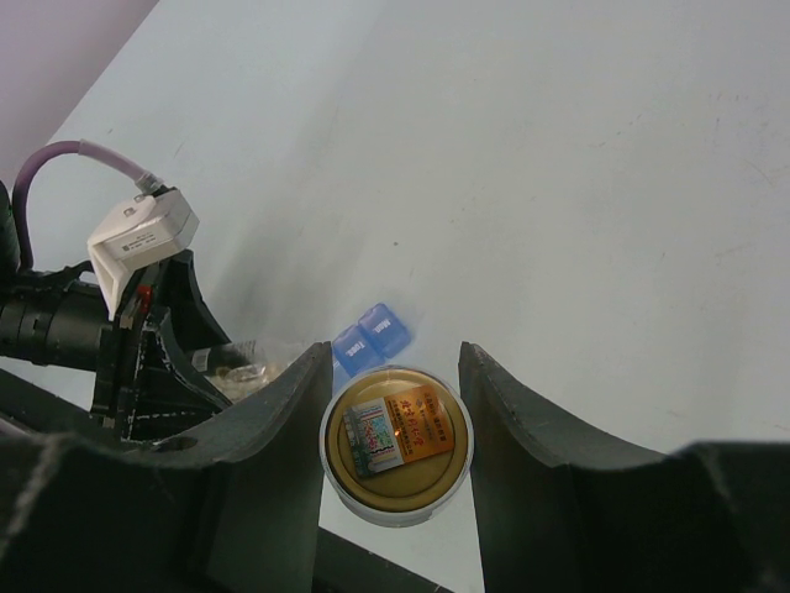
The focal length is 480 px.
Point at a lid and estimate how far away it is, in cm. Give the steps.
Position in the image: (407, 478)
Endpoints: (397, 367), (397, 512)
Size in the image = 512 - 367 = 145 px
Actual size ≈ 3.5 cm
Depth = focal length × actual size / size in the image = 480 × 3.5 / 145 = 11.6 cm
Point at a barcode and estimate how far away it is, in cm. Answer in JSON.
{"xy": [201, 355], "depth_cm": 34.8}
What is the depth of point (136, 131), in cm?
64.4
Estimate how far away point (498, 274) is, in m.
0.415
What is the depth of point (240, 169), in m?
0.557
